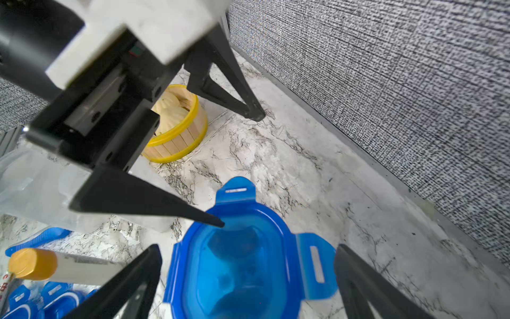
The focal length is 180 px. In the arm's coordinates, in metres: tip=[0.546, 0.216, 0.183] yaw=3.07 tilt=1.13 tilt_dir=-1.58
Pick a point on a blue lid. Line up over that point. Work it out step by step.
Blue lid: at (241, 273)
Spot straight below the gripper: (266, 284)
Gap right in the picture ~ -0.009 m
Gap up in the picture ~ -0.004 m
Picture right, in the arm's axes = (cos(yaw), sin(yaw)) = (cos(3.07), sin(3.07)) = (-0.997, 0.072)
Picture up, in the arm's axes = (-sin(yaw), cos(yaw)) = (-0.072, -0.997)
Move = gap right * picture right + gap up * picture up = -0.009 * (-0.997, 0.072) + (-0.004) * (-0.072, -0.997) = (0.009, 0.003) m
Goal = tip + move = (0.546, 0.216) + (0.009, 0.003) = (0.555, 0.219) m
Distance to move = sqrt(0.009**2 + 0.003**2) = 0.009 m
Lined up before the move (within 0.02 m)? 0.009 < 0.02, so yes
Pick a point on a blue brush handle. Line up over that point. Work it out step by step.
Blue brush handle: at (50, 234)
Spot straight below the gripper: (266, 284)
Gap right in the picture ~ -0.372 m
Gap up in the picture ~ 0.068 m
Picture right, in the arm's axes = (cos(yaw), sin(yaw)) = (cos(3.07), sin(3.07)) = (-0.997, 0.072)
Picture up, in the arm's axes = (-sin(yaw), cos(yaw)) = (-0.072, -0.997)
Move = gap right * picture right + gap up * picture up = -0.372 * (-0.997, 0.072) + 0.068 * (-0.072, -0.997) = (0.366, -0.095) m
Goal = tip + move = (0.546, 0.216) + (0.366, -0.095) = (0.912, 0.121) m
Distance to move = sqrt(0.366**2 + (-0.095)**2) = 0.378 m
Lined up before the move (within 0.02 m)? 0.378 >= 0.02, so no
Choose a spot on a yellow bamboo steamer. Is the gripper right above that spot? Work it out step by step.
Yellow bamboo steamer: at (167, 147)
Spot straight below the gripper: (266, 284)
Gap right in the picture ~ -0.177 m
Gap up in the picture ~ 0.199 m
Picture right, in the arm's axes = (cos(yaw), sin(yaw)) = (cos(3.07), sin(3.07)) = (-0.997, 0.072)
Picture up, in the arm's axes = (-sin(yaw), cos(yaw)) = (-0.072, -0.997)
Move = gap right * picture right + gap up * picture up = -0.177 * (-0.997, 0.072) + 0.199 * (-0.072, -0.997) = (0.162, -0.211) m
Goal = tip + move = (0.546, 0.216) + (0.162, -0.211) = (0.708, 0.005) m
Distance to move = sqrt(0.162**2 + (-0.211)**2) = 0.266 m
Lined up (within 0.02 m)? 0.266 >= 0.02, so no
